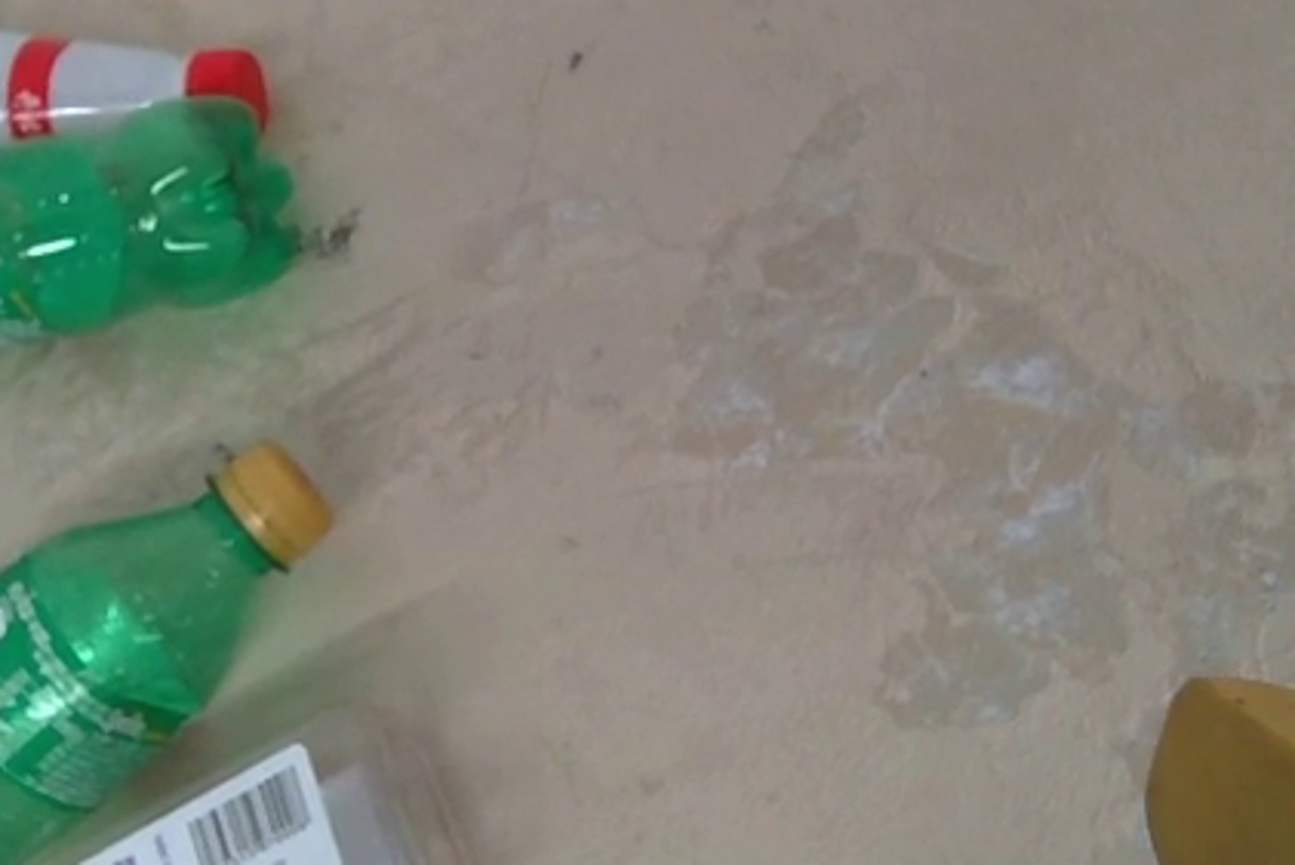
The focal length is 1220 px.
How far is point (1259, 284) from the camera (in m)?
0.296
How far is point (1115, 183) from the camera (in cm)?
31.9
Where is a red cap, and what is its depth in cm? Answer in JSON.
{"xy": [223, 72], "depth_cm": 38.9}
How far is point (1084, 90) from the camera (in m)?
0.333
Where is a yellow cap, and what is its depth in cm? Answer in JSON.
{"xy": [262, 487], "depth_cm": 29.8}
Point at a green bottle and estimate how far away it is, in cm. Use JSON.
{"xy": [10, 244], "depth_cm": 34.3}
